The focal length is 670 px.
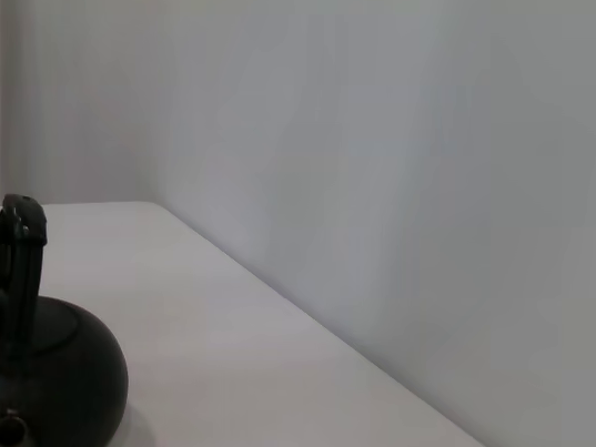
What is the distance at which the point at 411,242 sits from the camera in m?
0.498

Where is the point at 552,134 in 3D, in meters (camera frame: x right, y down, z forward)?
(0.148, -0.052, 0.397)

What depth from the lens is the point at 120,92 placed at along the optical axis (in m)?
0.908

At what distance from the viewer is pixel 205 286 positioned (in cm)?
63.8

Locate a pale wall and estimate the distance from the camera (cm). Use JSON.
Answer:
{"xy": [366, 143], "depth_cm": 52.7}

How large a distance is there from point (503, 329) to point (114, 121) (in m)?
0.661

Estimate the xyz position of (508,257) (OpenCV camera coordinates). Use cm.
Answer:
(13.3, 2.2, 43.0)

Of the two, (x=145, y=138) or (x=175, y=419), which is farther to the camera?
(x=145, y=138)

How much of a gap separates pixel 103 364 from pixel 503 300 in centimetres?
24.9

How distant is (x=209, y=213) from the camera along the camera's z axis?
0.748 metres

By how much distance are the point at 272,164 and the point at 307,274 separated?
11.1 cm

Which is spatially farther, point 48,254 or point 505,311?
point 48,254

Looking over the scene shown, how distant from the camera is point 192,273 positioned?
0.666 meters

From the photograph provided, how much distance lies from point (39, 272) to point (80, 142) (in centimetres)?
76.1

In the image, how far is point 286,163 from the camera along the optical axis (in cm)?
61.7

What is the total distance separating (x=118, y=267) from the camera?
0.656 meters

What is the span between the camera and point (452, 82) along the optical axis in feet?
1.485

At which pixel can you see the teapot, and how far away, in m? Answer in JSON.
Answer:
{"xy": [23, 388], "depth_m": 0.327}

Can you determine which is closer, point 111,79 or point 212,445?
point 212,445
